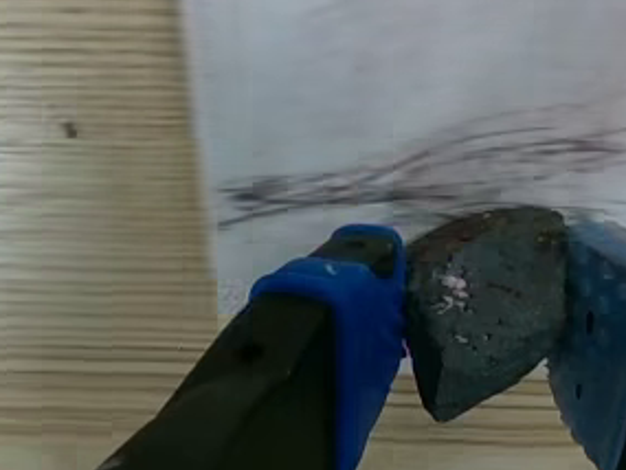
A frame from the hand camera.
<question>Can you tell how far the streak plate at (427, 5) is from the camera?</question>
<answer>104 millimeters.</answer>
<question>Can you tell how far the point at (249, 71) is from the camera?</question>
<answer>111 millimeters.</answer>
<question>Can you tell how far the point at (306, 262) is from the camera?</question>
<answer>119 millimeters.</answer>
<question>Can you tell how far the point at (146, 291) is from the camera?</question>
<answer>143 millimeters.</answer>
<question>Can you tell how far the point at (587, 266) is from the camera?</question>
<answer>118 millimeters.</answer>
<question>Can you tell how far the point at (354, 247) is from the camera?</question>
<answer>116 millimeters.</answer>
<question>Going by depth from the camera, is the point at (497, 27) the nearer one relative to the point at (139, 154)? Answer yes or no.</question>
<answer>Yes.</answer>
